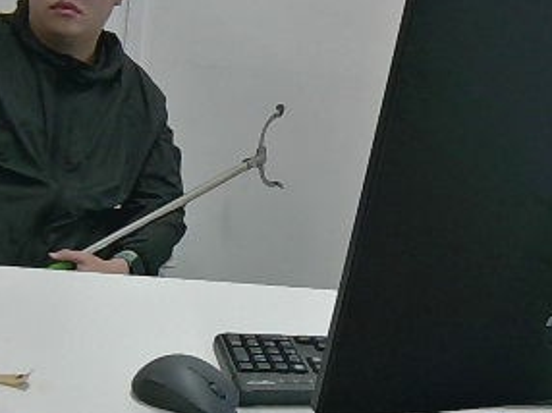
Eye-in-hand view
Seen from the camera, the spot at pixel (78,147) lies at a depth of 165.1 cm.
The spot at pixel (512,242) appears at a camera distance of 59.6 cm.
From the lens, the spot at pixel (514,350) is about 63.8 cm away.
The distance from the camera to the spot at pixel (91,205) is 162.2 cm.
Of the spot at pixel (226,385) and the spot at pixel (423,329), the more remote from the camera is the spot at pixel (226,385).
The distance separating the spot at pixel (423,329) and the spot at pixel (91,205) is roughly 111.3 cm.
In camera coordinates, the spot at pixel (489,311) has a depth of 61.4 cm.
